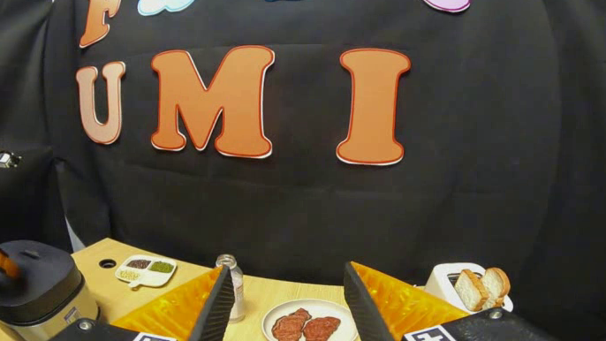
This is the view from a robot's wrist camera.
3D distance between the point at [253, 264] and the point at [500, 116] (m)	0.773
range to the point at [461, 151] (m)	0.586
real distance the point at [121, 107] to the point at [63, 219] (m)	0.657
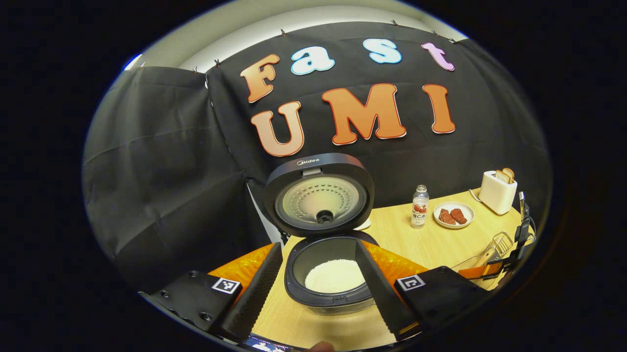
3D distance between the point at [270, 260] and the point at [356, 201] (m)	0.272
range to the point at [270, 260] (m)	0.108
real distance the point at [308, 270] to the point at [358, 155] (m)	0.587
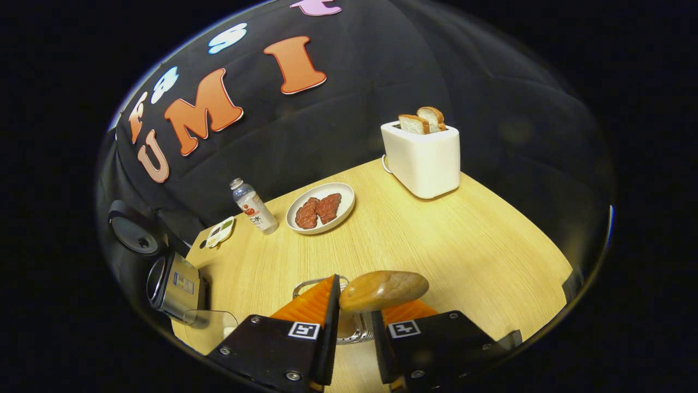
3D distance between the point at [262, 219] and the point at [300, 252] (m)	0.153
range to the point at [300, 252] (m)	0.350
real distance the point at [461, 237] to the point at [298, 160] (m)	0.552
